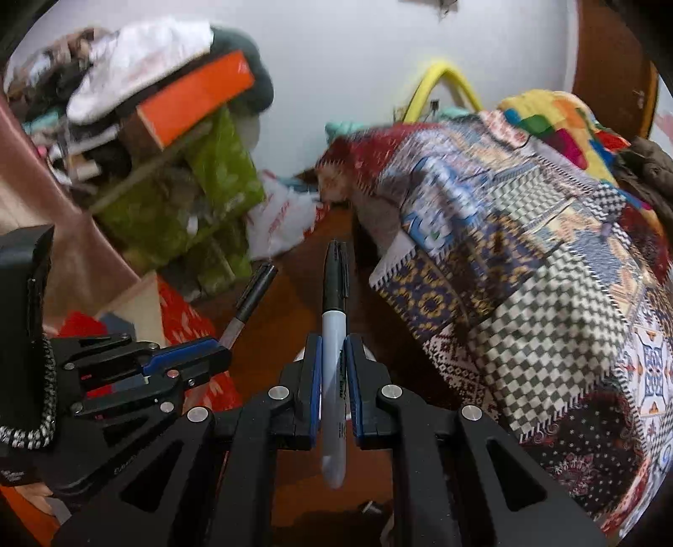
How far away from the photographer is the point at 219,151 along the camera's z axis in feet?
1.64

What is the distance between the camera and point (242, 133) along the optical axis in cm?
89.3

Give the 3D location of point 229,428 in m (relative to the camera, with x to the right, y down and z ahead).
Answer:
(-0.030, 0.046, 0.065)

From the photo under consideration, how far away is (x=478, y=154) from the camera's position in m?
0.39

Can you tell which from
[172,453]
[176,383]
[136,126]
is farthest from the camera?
[136,126]

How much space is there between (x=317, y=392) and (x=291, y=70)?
43.26 inches

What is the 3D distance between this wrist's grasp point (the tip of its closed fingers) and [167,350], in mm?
103

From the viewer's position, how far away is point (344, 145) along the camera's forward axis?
0.49m

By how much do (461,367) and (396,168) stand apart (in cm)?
34.5

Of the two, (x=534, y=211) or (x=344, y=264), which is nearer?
(x=344, y=264)

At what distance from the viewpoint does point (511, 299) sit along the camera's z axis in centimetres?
28.4

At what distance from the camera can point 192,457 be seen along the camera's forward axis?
47 millimetres

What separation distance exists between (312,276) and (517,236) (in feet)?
2.26

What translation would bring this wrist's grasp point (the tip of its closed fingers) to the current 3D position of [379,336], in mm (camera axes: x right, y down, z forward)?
(151, 137, 619)

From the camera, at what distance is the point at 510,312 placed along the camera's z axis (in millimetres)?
283

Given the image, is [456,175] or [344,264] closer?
[344,264]

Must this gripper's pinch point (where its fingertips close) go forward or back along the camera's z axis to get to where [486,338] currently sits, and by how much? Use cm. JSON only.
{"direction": "forward", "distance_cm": 17.6}

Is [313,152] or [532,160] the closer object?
[532,160]

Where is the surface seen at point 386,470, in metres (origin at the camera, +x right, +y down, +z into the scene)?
(0.152, 0.498, 0.526)

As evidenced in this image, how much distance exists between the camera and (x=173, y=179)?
0.50 meters

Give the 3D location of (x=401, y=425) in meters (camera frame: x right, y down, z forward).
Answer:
(0.020, 0.041, 0.062)

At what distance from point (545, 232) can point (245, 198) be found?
0.65 meters

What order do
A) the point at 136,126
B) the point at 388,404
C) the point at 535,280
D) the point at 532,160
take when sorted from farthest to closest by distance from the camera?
the point at 532,160 → the point at 136,126 → the point at 535,280 → the point at 388,404

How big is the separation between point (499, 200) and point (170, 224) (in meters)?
0.71

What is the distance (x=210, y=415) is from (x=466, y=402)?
409 mm

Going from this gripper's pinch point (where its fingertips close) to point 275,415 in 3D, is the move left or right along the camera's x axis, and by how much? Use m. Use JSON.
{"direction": "left", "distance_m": 0.017}

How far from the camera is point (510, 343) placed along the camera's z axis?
28.2 centimetres
